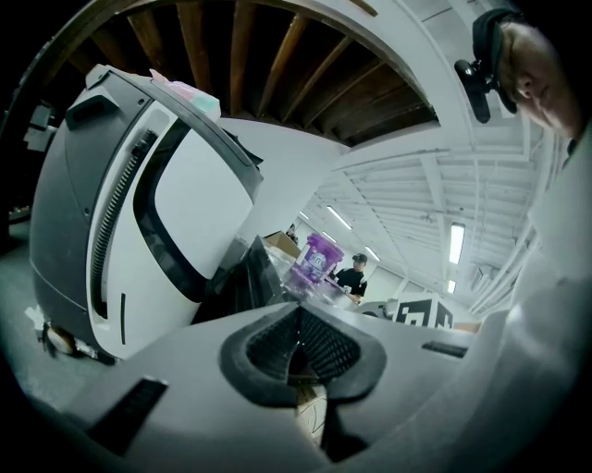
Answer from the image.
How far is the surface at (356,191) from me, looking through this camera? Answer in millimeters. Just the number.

2835

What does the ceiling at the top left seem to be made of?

The dark beams there look like they're made of wood.

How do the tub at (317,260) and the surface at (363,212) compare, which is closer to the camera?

tub at (317,260)

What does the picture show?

A fisheye view over a gripper shows a large grey and white machine on the left, a purple bucket and a person in a dark cap in the background, and part of another person's face at the top right, in a bright room with a white ceiling and some wooden beams.

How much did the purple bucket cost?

I can't tell the purple bucket's price from the photo.

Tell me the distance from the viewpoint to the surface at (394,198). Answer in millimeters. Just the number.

2225

